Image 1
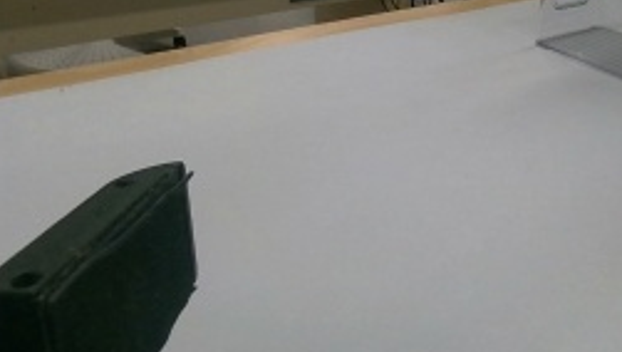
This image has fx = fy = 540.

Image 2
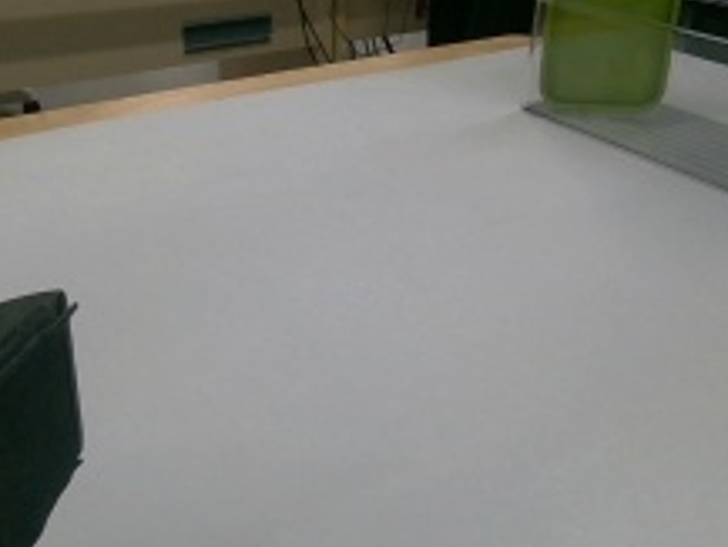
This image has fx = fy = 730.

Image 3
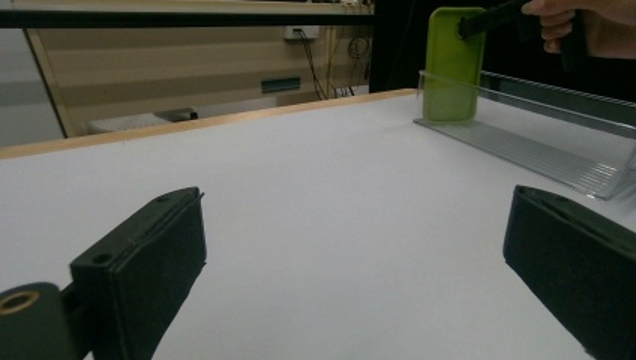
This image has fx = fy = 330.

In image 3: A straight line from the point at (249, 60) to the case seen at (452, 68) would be 118 cm long.
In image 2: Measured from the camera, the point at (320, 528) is 19 cm away.
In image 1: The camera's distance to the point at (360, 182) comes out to 29 cm.
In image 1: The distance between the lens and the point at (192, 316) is 22 cm.
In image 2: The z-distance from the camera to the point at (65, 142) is 40 cm.
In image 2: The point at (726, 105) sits 38 cm from the camera.
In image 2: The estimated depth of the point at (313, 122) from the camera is 45 cm.
